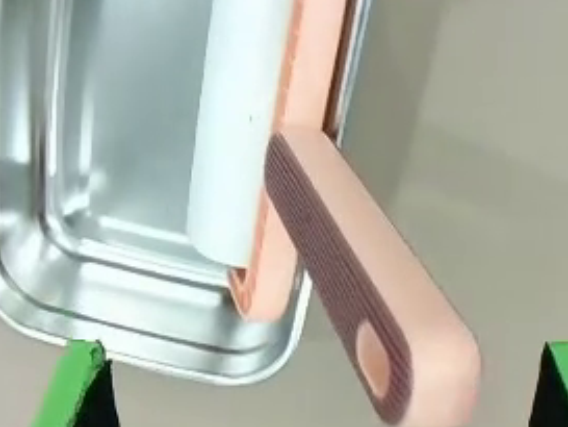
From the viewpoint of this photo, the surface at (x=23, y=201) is 29cm away.
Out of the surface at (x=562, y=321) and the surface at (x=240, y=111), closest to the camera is the surface at (x=240, y=111).
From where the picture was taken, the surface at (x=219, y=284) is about 31cm away.
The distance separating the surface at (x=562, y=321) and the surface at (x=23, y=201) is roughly 23cm.
